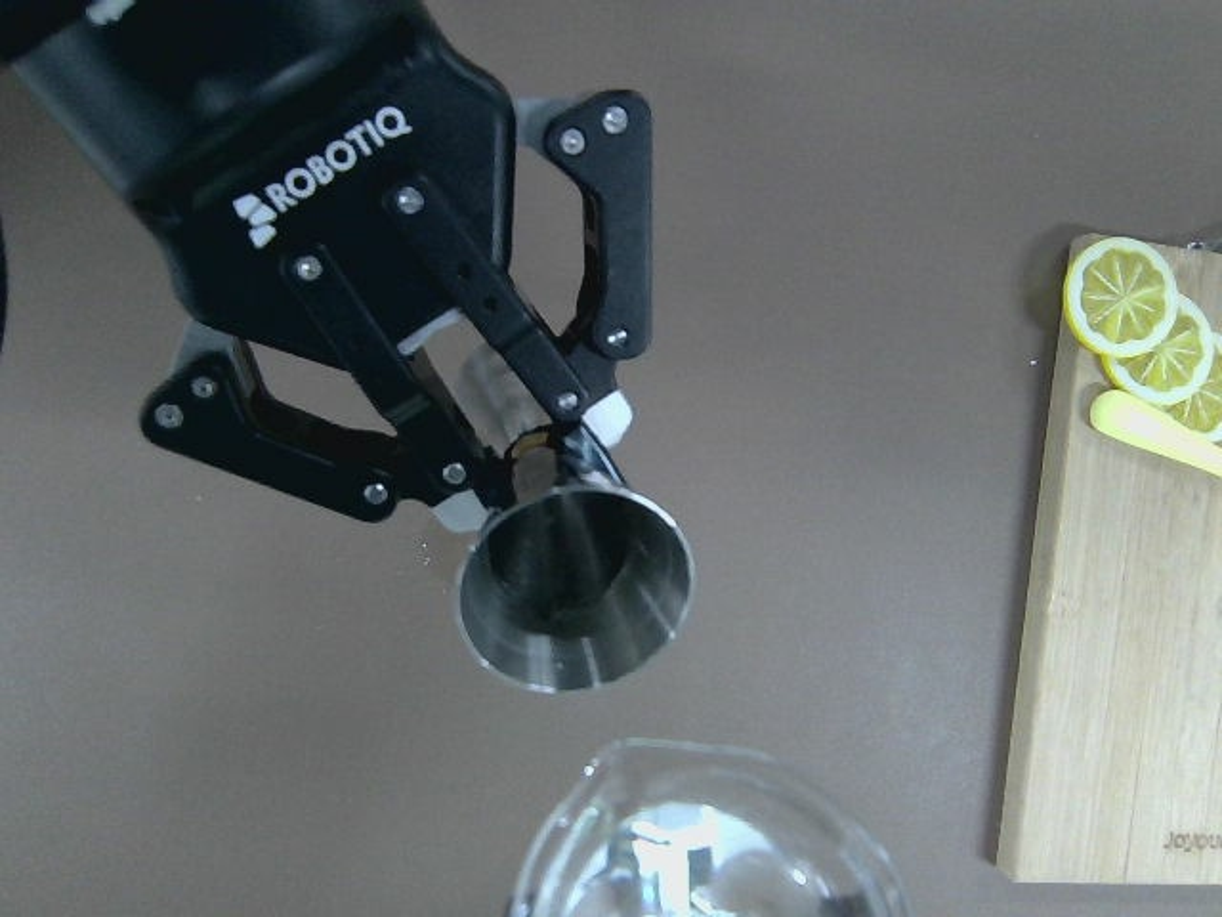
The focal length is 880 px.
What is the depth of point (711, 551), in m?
0.431
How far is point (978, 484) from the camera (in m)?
0.453
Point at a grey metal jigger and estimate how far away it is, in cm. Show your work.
Position in the image: (575, 581)
Endpoints: (487, 525), (682, 618)
Size in the image = √((682 − 487)² + (618 − 525)²) = 216 px
Actual size ≈ 4.6 cm
Distance from the camera = focal length × actual size / size in the image = 880 × 4.6 / 216 = 18.7 cm
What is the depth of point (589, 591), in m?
0.198
